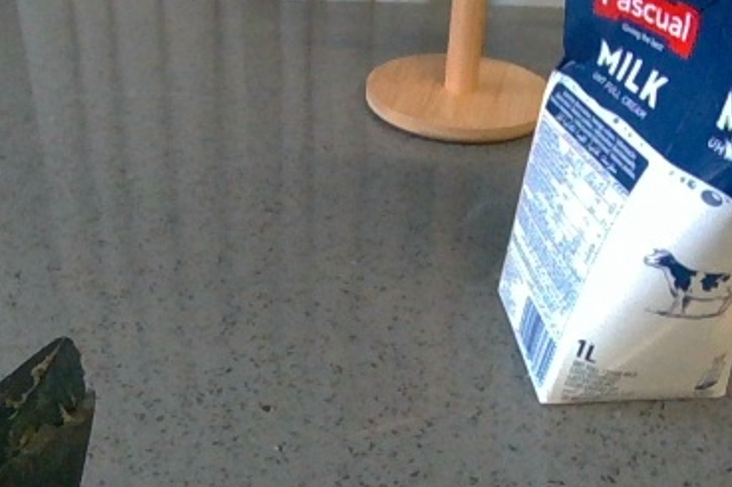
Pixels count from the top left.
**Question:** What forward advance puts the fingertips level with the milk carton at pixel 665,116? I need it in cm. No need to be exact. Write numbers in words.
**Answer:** fifteen centimetres

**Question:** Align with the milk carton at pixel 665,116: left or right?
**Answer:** right

